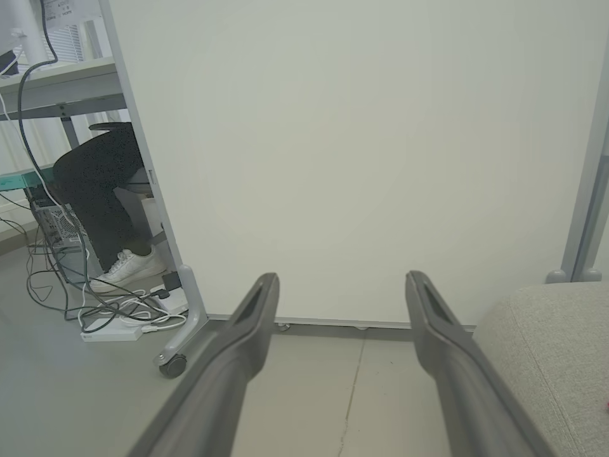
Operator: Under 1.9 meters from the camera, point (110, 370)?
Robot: yes
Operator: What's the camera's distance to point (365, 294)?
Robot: 0.800 meters
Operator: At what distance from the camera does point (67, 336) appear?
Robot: 1.102 meters
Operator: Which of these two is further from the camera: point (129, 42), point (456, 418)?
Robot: point (129, 42)
